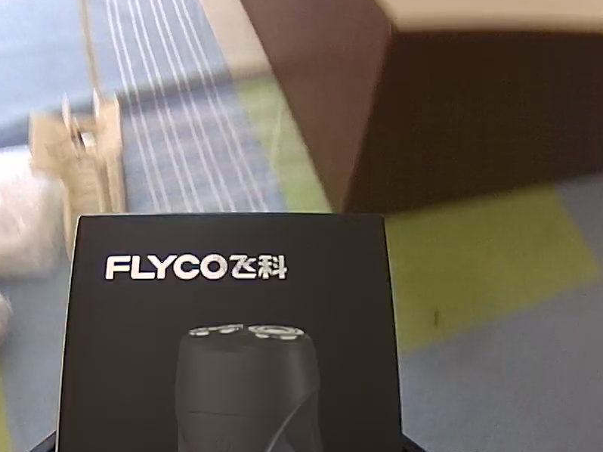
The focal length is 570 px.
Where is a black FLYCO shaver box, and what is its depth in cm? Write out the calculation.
Location: (233, 358)
Opposite edges: (60, 403), (398, 401)
Size in the image = sqrt((398 - 60)**2 + (403 - 401)**2) = 338 px
Actual size ~ 7.4 cm
Depth = focal length * actual size / size in the image = 570 * 7.4 / 338 = 12.5 cm
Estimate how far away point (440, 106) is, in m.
0.20
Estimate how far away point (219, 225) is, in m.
0.13
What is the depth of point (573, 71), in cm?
18.4
